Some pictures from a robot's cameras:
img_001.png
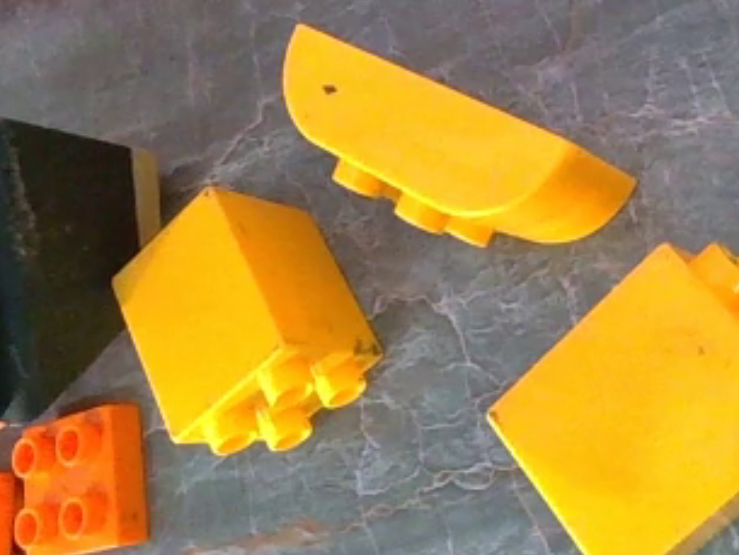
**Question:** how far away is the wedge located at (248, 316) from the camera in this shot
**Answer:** About 17.3cm

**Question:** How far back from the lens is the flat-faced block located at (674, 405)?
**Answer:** About 13.0cm

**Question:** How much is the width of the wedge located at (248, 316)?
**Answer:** About 4.3cm

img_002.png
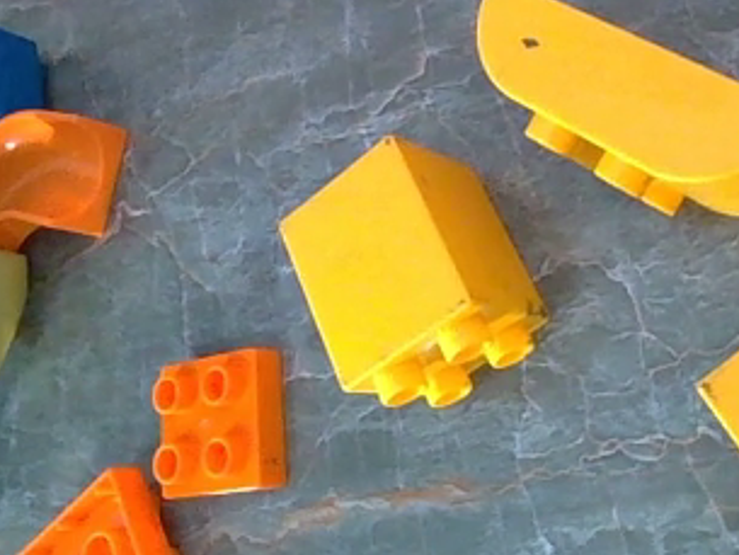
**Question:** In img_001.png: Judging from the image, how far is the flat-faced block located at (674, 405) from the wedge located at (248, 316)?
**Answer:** About 8.0cm

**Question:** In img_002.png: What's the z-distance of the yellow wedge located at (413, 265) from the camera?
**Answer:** About 17.2cm

